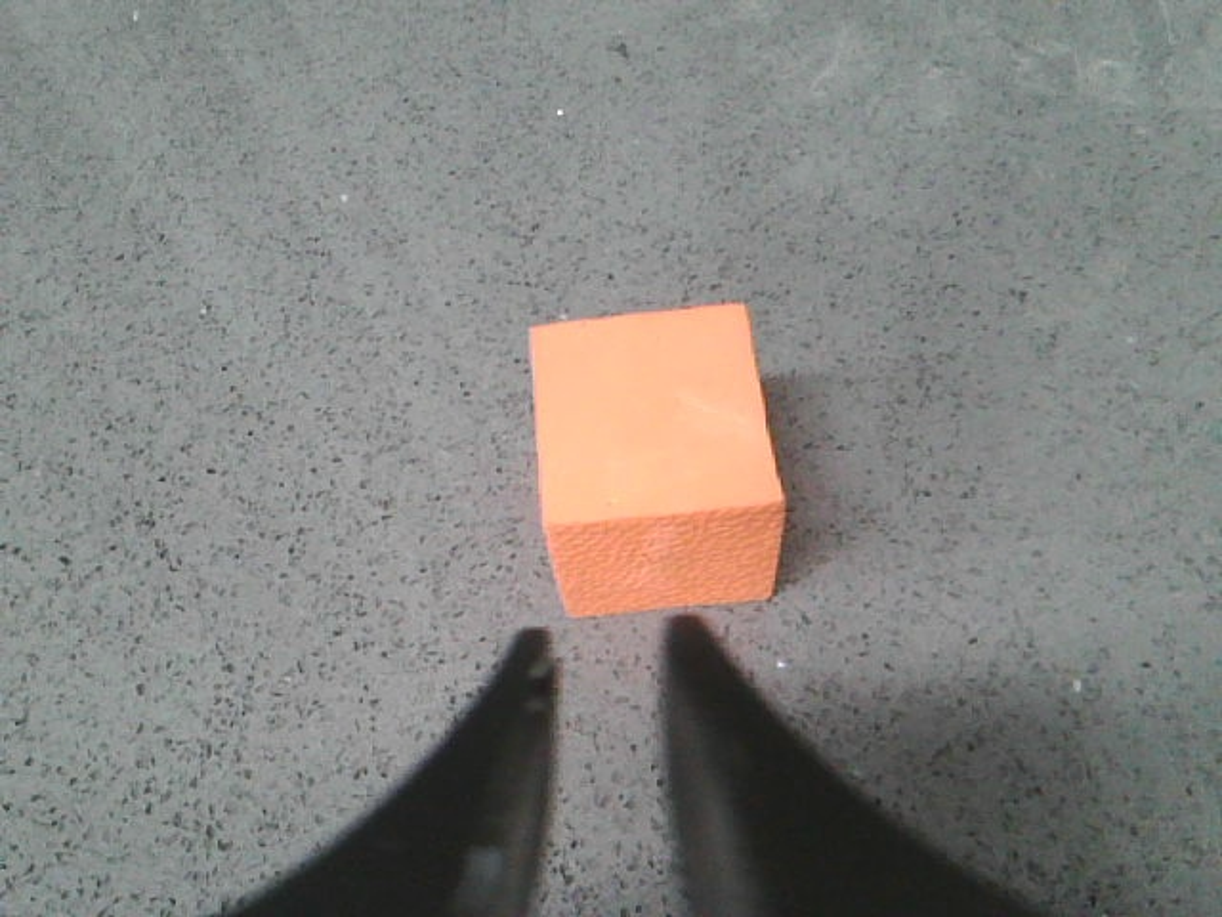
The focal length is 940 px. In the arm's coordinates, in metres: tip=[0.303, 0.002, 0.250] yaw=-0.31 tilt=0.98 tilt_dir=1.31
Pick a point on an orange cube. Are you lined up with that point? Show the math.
Orange cube: at (659, 486)
Spot straight below the gripper: (675, 901)
Gap right in the image: about 0.003 m
Gap up in the image: about 0.079 m
Image right, in the arm's axes = (cos(yaw), sin(yaw)) = (cos(-0.31), sin(-0.31)) = (0.952, -0.305)
Image up, in the arm's axes = (-sin(yaw), cos(yaw)) = (0.305, 0.952)
Move = gap right * image right + gap up * image up = 0.003 * (0.952, -0.305) + 0.079 * (0.305, 0.952) = (0.027, 0.074) m
Target = tip + move = (0.303, 0.002) + (0.027, 0.074) = (0.330, 0.076) m
Length of the move = sqrt(0.027^2 + 0.074^2) = 0.079 m
Lined up (within 0.02 m)? 0.079 >= 0.02, so no
